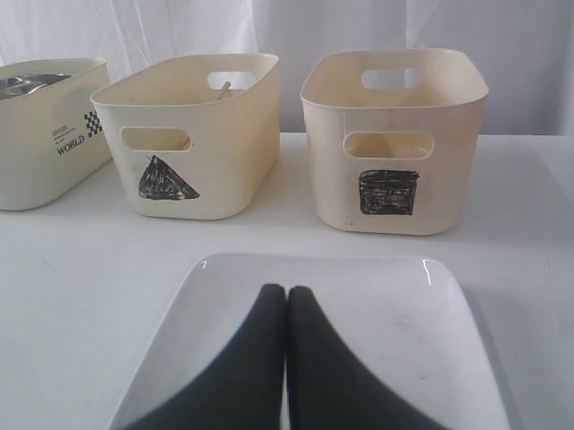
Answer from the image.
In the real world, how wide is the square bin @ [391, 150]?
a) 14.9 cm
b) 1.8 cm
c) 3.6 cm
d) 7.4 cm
a)
